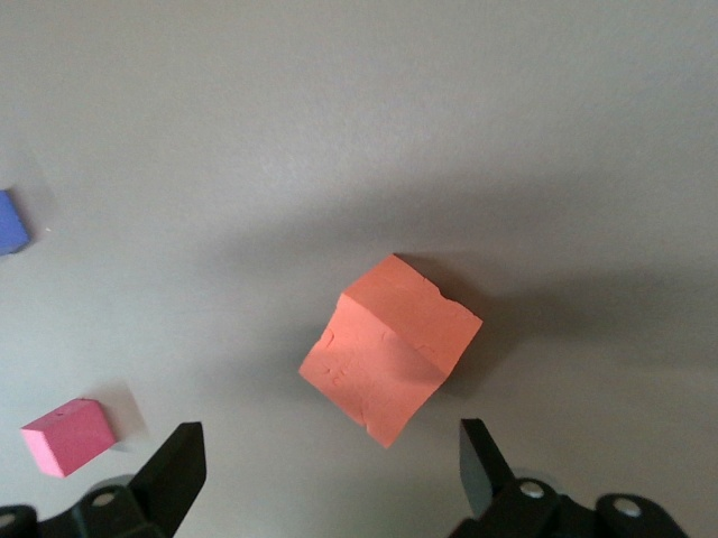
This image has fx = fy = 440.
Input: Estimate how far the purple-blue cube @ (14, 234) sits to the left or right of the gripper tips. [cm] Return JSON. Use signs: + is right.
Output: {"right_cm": -28.1}
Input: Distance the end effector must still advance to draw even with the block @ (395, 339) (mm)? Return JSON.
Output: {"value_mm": 23}
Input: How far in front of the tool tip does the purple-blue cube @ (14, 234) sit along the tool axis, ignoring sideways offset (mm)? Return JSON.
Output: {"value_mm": 211}
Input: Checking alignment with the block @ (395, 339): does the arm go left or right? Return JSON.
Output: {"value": "right"}
